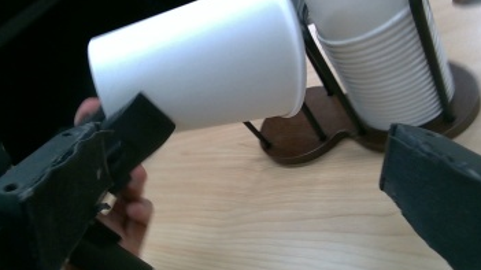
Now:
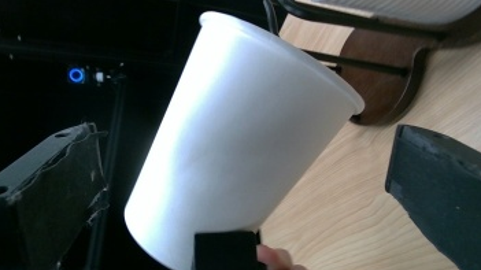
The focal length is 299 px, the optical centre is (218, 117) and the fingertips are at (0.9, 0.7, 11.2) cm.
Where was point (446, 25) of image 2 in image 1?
[370, 127]
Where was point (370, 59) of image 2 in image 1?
[313, 113]
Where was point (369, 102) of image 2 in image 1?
[284, 141]
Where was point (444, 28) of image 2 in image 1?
[368, 128]
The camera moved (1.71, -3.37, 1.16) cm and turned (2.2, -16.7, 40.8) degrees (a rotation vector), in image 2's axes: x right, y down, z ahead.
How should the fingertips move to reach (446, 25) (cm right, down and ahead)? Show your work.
Same point in image 1: (370, 127)
Lens distortion: small
With the camera's turn undone = (370, 127) rotated by (-2.2, 16.7, -40.8) degrees = (458, -16)
Parallax in y = -16 − 25 = -41 px
Pixels from centre = -16 − 117 = -133 px
Depth = (focal length × move down − pixels from centre × move ahead) ÷ parallax = (299 × (-3.37) − (-133) × 1.16) ÷ (-41) = (-1007.63 − (-154.28)) ÷ (-41) = -853.35 ÷ (-41) = 20.8 cm
Right of the camera ≈ 16.0 cm
Down from the camera ≈ -6.5 cm
Offset = (right, down, depth) − fingertips = (16.0, -6.5, 20.8) − (0.9, 0.7, 11.2) = (15.1, -7.2, 9.6) cm
Between the fingers? no
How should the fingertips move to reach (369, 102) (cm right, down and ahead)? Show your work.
Same point in image 1: (284, 141)
Lens distortion: small
With the camera's turn undone = (284, 141) rotated by (-2.2, 16.7, -40.8) degrees = (381, 68)
Parallax in y = 68 − 102 = -34 px
Pixels from centre = 68 − 117 = -49 px
Depth = (focal length × move down − pixels from centre × move ahead) ÷ parallax = (299 × (-3.37) − (-49) × 1.16) ÷ (-34) = (-1007.63 − (-56.84)) ÷ (-34) = -950.79 ÷ (-34) = 28.0 cm
Right of the camera = (x − centre x) × depth ÷ focal length = (369 − 218) × 28.0 ÷ 299 = 14.1 cm
Down from the camera = (y − centre y) × depth ÷ focal length = (102 − 117) × 28.0 ÷ 299 = -1.4 cm
Offset = (right, down, depth) − fingertips = (14.1, -1.4, 28.0) − (0.9, 0.7, 11.2) = (13.2, -2.1, 16.8) cm
Between the fingers? no
